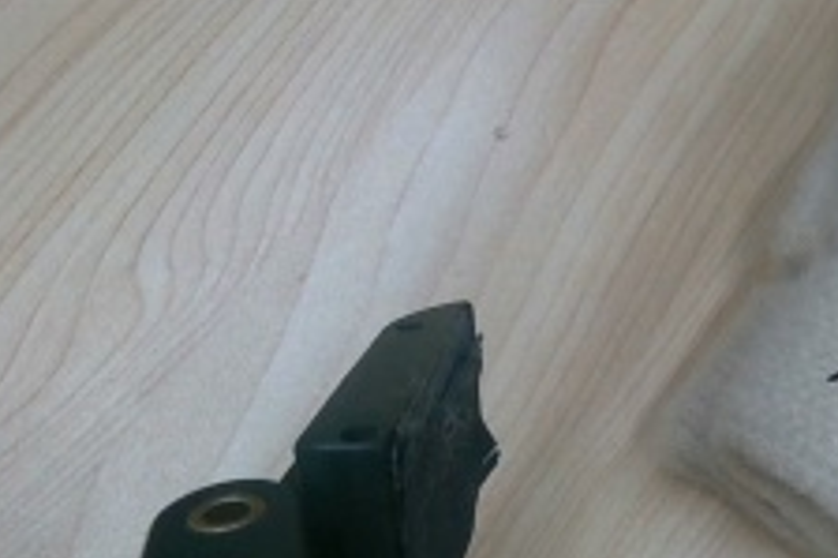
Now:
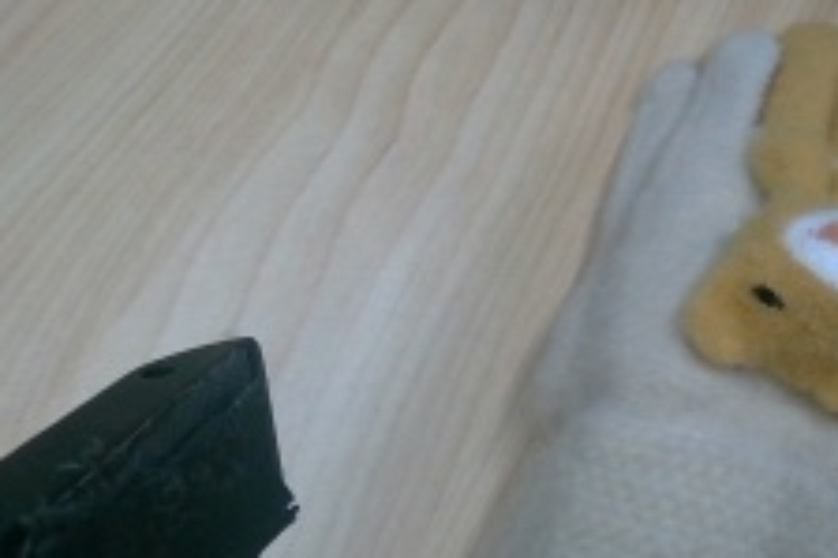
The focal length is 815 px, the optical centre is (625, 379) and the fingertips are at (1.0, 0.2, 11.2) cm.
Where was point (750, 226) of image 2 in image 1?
out of view
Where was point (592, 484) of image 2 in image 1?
[834, 318]
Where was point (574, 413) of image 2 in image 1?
[819, 257]
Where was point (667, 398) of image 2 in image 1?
out of view
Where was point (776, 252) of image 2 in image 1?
out of view
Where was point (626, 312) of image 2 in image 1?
out of view
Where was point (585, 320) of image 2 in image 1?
[832, 178]
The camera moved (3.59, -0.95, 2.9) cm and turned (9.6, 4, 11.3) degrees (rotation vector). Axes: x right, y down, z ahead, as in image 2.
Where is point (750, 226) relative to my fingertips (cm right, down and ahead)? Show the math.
Same point in image 1: out of view, so can't triangulate
Depth ≈ 15.6 cm
Right of the camera = (x − centre x) × depth / focal length = (750 − 625) × 15.6 / 815 = 2.4 cm
Down from the camera = (y − centre y) × depth / focal length = (226 − 379) × 15.6 / 815 = -2.9 cm
Offset = (right, down, depth) − fingertips = (2.4, -2.9, 15.6) − (1.0, 0.2, 11.2) = (1.4, -3.1, 4.4) cm
Between the fingers? no
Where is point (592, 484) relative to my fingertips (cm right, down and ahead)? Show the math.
Same point in image 1: (834, 318)
Lens distortion: small
With the camera's turn undone = (834, 318) rotated by (-9.6, -4, -11.3) degrees = (772, 420)
Shift in x = 772 − 592 = 180 px
Pixels from centre = 772 − 625 = 147 px
Depth = (focal length × move right − pixels from centre × move ahead) / shift = (815 × 3.59 − 147 × 2.9) / 180 = (2925.85 − 426.3) / 180 = 2499.55 / 180 = 13.9 cm
Right of the camera = (x − centre x) × depth / focal length = (592 − 625) × 13.9 / 815 = -0.6 cm
Down from the camera = (y − centre y) × depth / focal length = (484 − 379) × 13.9 / 815 = 1.8 cm
Offset = (right, down, depth) − fingertips = (-0.6, 1.8, 13.9) − (1.0, 0.2, 11.2) = (-1.6, 1.6, 2.7) cm
Between the fingers? no
